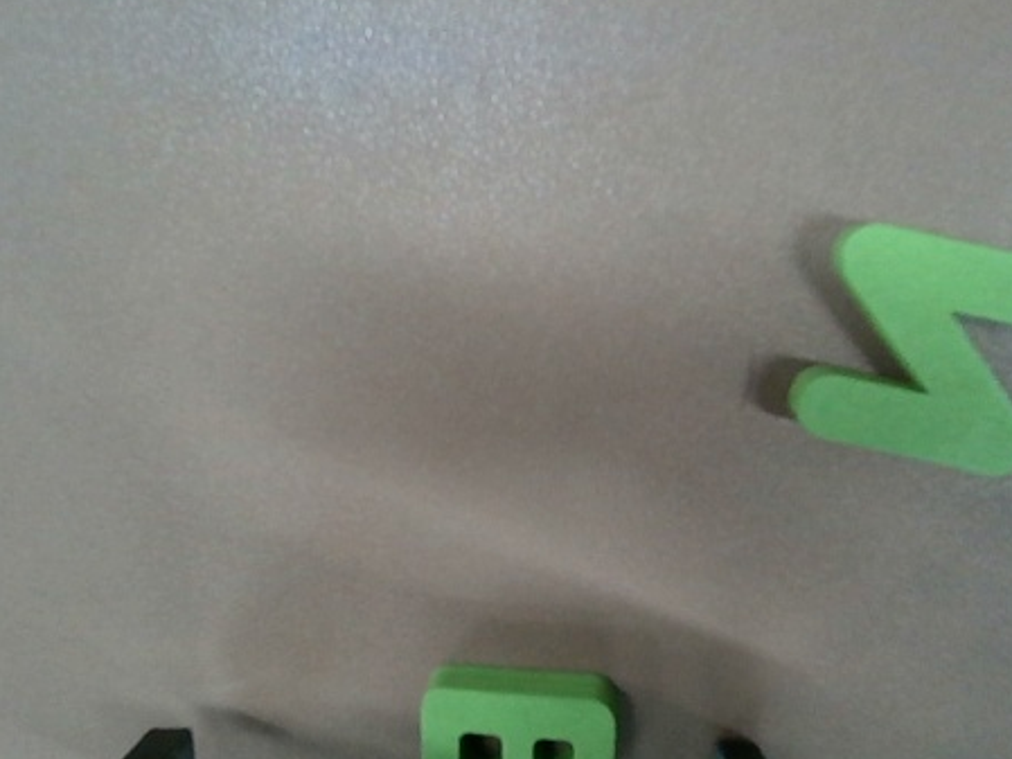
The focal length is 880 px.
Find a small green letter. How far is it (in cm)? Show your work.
Position in the image: (512, 737)
Opposite edges: (422, 745), (616, 745)
Apparent span = 616 - 422 = 194 px
Physical span ~ 3.1 cm
Distance = focal length * physical span / apparent span = 880 * 3.1 / 194 = 14.1 cm
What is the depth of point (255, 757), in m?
0.155
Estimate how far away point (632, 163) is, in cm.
12.2
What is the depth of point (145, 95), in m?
0.128
